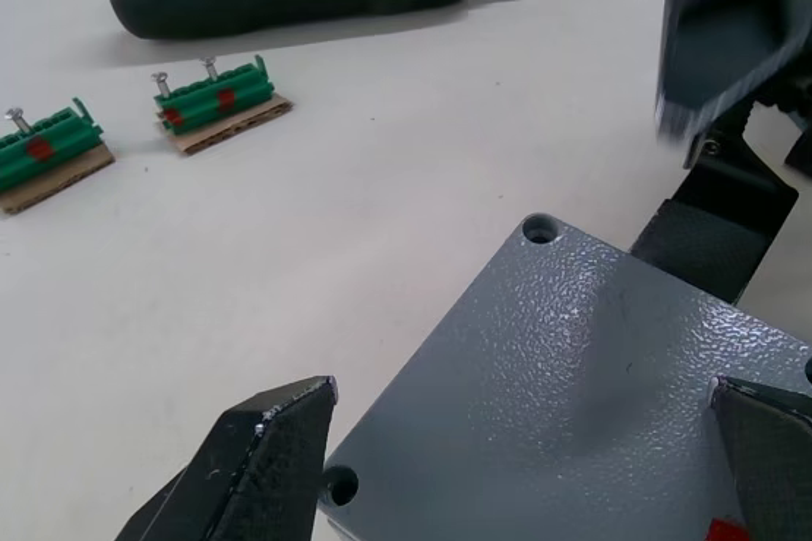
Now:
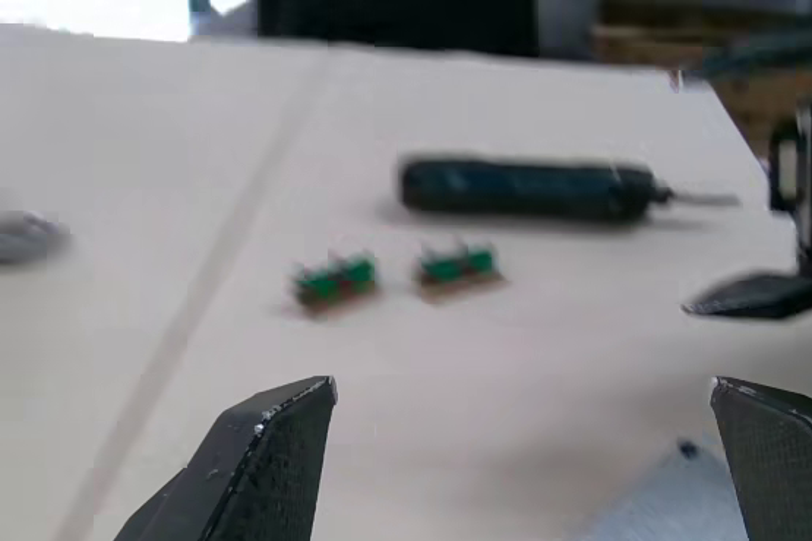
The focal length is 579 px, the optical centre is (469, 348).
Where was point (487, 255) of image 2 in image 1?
[249, 70]
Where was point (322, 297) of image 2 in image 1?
[11, 179]
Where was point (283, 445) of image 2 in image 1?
on the gripper
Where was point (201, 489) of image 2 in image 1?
on the gripper
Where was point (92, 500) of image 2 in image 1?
out of view
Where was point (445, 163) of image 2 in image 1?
out of view
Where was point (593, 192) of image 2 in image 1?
out of view
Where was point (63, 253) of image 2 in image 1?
out of view
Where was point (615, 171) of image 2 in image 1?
out of view
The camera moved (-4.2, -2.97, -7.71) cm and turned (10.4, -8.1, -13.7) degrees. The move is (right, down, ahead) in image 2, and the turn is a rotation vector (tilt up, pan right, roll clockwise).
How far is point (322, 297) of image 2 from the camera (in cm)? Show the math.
In image 1: (11, 179)
Lens distortion: too large to triangulate
Depth ≈ 32.4 cm
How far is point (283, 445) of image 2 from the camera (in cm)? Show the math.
In image 1: it moves with the camera, so can't triangulate
Depth ≈ 7.7 cm
